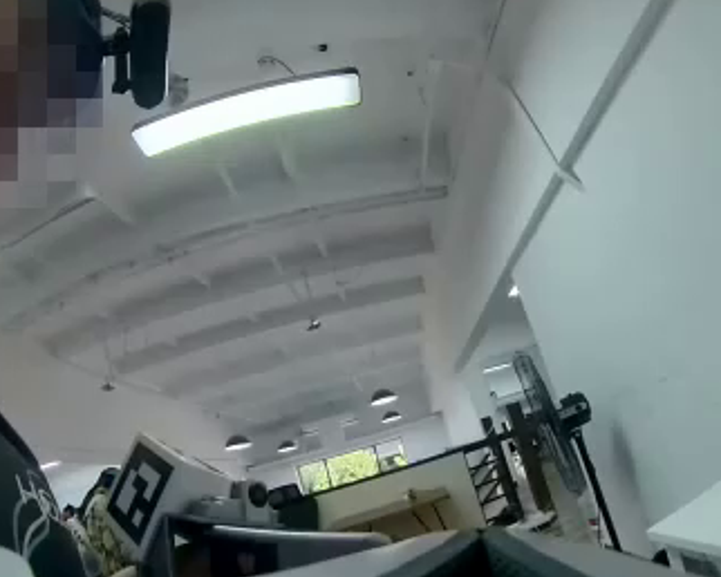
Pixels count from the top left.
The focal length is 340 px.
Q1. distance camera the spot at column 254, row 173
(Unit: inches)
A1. 113.0 in

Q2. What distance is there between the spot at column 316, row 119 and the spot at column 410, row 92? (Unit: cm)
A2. 68.9 cm

